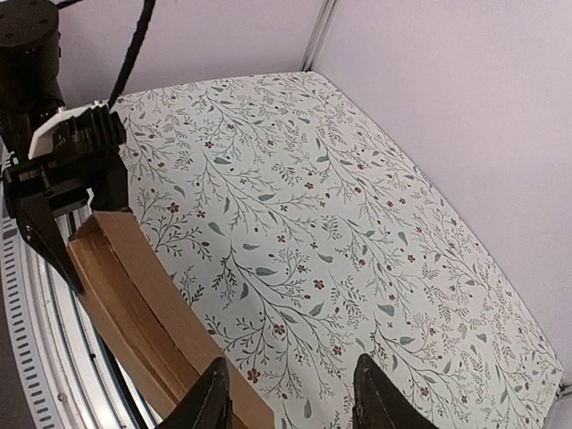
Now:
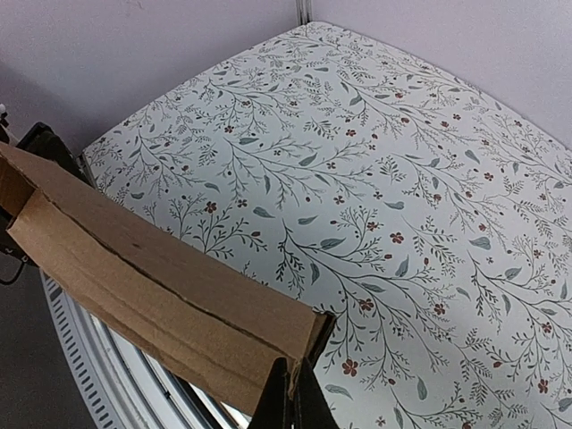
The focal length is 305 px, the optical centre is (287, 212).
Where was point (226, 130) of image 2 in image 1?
[206, 144]
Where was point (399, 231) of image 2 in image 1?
[322, 280]
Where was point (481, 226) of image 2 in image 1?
[391, 296]
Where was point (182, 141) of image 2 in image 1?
[165, 139]
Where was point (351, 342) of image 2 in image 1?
[259, 356]
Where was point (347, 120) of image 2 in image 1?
[309, 173]
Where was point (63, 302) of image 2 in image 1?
[14, 244]
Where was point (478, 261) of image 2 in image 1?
[380, 323]
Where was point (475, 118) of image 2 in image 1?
[418, 207]
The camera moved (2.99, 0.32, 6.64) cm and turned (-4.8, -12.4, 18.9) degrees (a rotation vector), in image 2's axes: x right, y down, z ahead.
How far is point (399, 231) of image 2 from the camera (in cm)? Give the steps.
Match in image 1: (322, 280)
Lens distortion: too large to triangulate
Depth by eye ≈ 37.1 cm
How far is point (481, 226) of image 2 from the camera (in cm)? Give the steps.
Match in image 1: (391, 296)
Lens distortion: too large to triangulate
Depth by eye ≈ 36.0 cm
